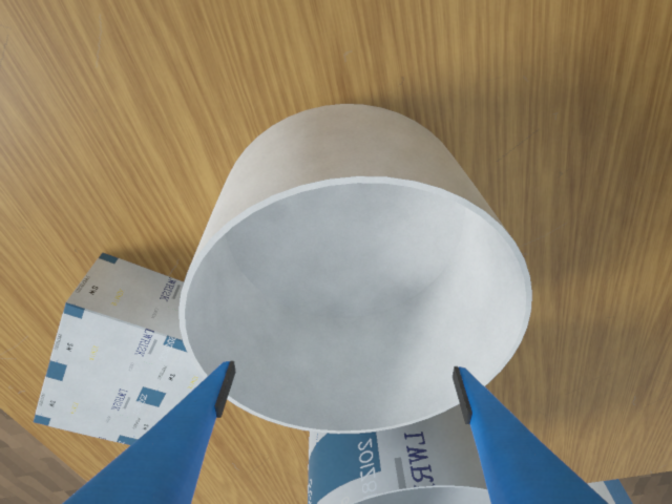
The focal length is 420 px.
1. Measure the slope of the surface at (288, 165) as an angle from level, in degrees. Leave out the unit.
90
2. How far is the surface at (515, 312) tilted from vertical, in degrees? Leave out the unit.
0
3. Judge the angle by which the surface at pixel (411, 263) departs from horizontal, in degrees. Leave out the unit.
0
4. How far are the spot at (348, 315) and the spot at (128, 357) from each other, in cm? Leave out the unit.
14.8
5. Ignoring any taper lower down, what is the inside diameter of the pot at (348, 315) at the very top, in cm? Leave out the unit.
15.4
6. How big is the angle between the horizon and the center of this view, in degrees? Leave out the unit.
55
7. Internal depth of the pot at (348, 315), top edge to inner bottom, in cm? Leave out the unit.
9.1
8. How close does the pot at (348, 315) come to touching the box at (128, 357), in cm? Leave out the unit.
1.7
